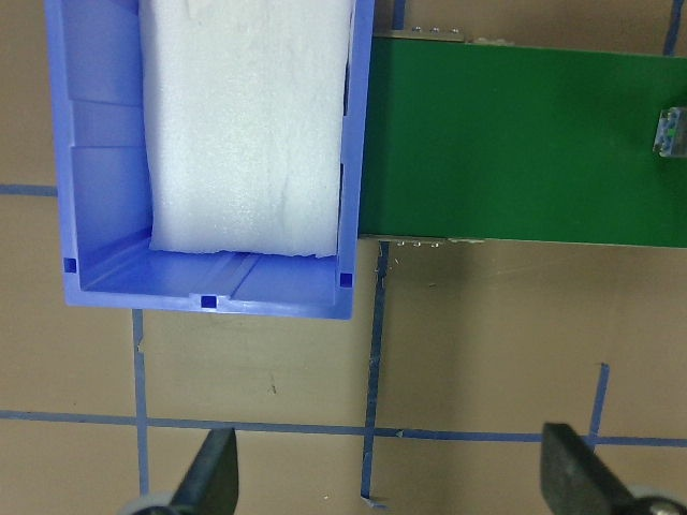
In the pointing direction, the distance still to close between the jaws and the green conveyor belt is 24.6 cm.
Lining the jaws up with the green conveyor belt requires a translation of 10.2 cm to the right and 12.3 cm up.
